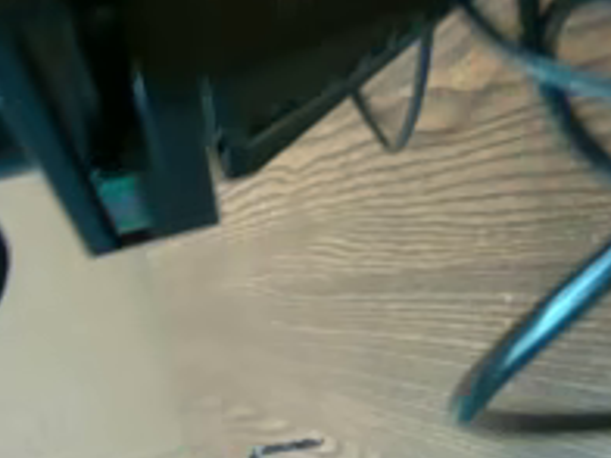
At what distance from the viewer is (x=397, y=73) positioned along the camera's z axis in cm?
39.3

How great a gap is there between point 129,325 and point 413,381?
24.28 inches

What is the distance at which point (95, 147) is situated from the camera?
16.7 cm

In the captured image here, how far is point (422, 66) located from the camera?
365 millimetres

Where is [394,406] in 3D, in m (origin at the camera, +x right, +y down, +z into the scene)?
(0.043, 0.083, 0.482)

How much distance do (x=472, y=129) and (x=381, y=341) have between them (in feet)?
0.518

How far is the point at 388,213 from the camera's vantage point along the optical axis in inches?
17.14

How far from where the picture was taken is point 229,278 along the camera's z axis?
0.726 meters

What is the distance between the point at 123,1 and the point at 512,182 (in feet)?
0.664

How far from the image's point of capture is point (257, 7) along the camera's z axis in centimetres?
16.3

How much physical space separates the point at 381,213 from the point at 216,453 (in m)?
0.509

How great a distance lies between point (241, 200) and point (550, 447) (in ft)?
1.094

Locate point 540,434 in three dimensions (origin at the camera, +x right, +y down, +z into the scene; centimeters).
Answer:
(8.3, 7.2, 35.2)

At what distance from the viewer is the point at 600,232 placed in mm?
291

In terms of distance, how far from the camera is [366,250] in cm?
46.9

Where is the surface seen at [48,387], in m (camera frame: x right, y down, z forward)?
(-0.234, 0.146, 1.004)

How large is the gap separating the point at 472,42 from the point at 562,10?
65mm

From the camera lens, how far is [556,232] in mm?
314
